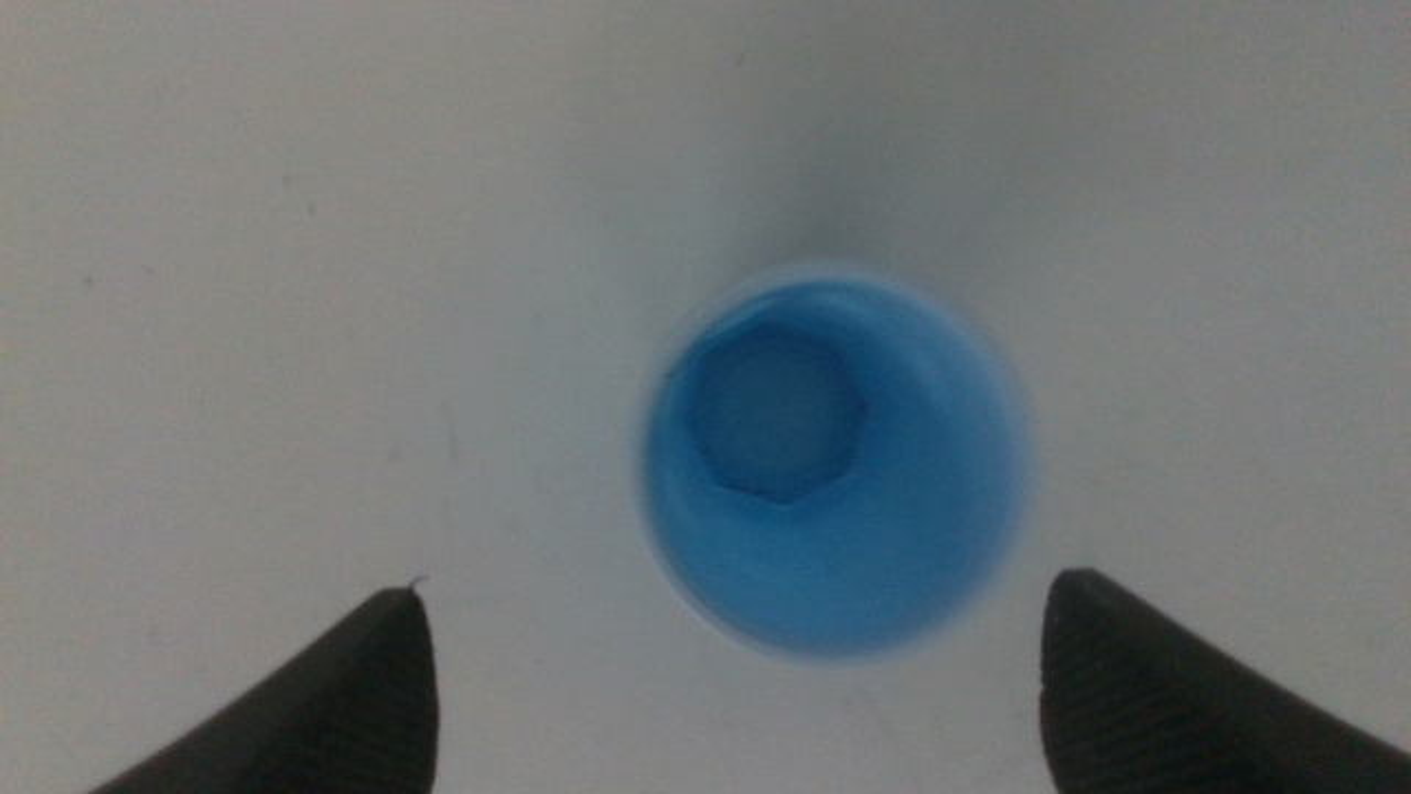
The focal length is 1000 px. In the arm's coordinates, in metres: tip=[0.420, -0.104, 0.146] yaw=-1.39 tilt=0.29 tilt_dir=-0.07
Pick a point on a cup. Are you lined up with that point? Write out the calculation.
Cup: pixel (836, 466)
Going straight down, the gripper lands at: (690, 458)
Offset right in the picture ≈ 0.037 m
Offset up in the picture ≈ -0.005 m
Picture right, in the arm's axes = (cos(yaw), sin(yaw)) = (cos(-1.39), sin(-1.39)) = (0.180, -0.984)
Picture up, in the arm's axes = (-sin(yaw), cos(yaw)) = (0.984, 0.180)
Move = offset right × picture right + offset up × picture up = 0.037 × (0.180, -0.984) + (-0.005) × (0.984, 0.180) = (0.002, -0.037) m
New position = tip + move = (0.420, -0.104) + (0.002, -0.037) = (0.422, -0.141) m
Distance to move = √(0.002² + (-0.037)²) = 0.037 m
Lined up (within 0.02 m)? 0.037 ≥ 0.02, so no
